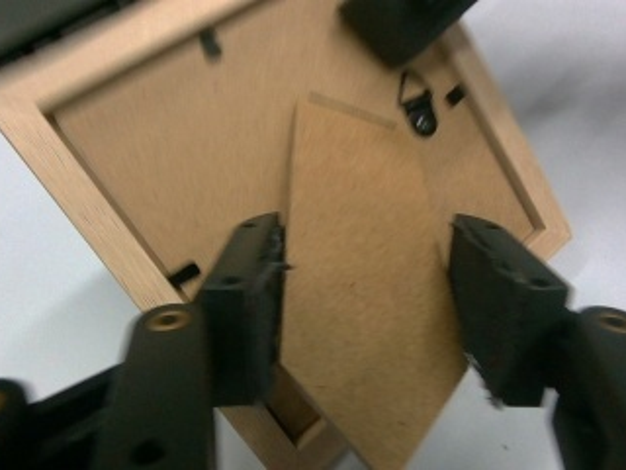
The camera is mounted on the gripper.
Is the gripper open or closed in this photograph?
Open, with fingers apart

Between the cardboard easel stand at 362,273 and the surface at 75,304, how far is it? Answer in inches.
Approximately 6.1 inches

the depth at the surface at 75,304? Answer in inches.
Approximately 7.4 inches

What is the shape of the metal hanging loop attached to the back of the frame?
The metal hanging loop is roughly triangular.

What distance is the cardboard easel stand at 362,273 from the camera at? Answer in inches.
Approximately 3.3 inches

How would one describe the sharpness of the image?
Somewhat blurry and soft

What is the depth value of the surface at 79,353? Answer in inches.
Approximately 6.8 inches

